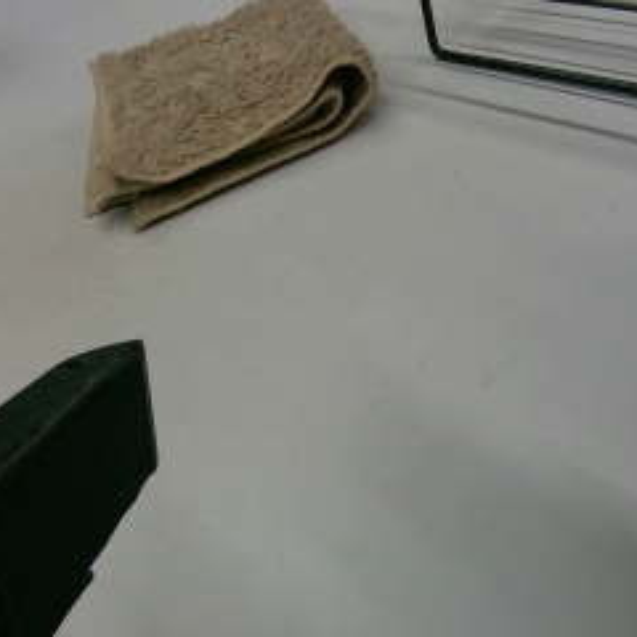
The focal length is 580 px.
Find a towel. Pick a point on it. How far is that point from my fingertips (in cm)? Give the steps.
Where the fingertips would meet: at (424, 351), depth ≈ 11.2 cm
Towel: at (221, 102), depth ≈ 24.8 cm
Ahead = object depth - fingertip depth = 24.8 - 11.2 = 13.6 cm
Right of the fingertips ≈ -7.6 cm
Down from the fingertips ≈ -10.0 cm
Total distance = √(ahead² + right² + down²) = √(13.6² + (-7.6)² + (-10.0)²) = 18.5 cm
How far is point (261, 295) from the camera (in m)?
0.194
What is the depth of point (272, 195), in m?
0.229
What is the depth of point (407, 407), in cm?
15.4
